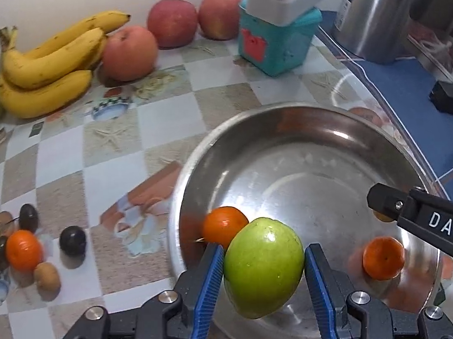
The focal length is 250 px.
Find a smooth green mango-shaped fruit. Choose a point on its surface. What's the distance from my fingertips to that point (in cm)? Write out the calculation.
Where the fingertips would meet: pixel (260, 248), depth ≈ 13.1 cm
Smooth green mango-shaped fruit: pixel (264, 267), depth ≈ 10.4 cm
Ahead = object depth − fingertip depth = 10.4 − 13.1 = -2.7 cm
Right of the fingertips ≈ 0.2 cm
Down from the fingertips ≈ 0.2 cm
Total distance = √(ahead² + right² + down²) = √((-2.7)² + 0.2² + 0.2²) = 2.7 cm
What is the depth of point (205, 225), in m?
0.176
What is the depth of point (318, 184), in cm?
23.3
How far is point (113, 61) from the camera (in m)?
0.231
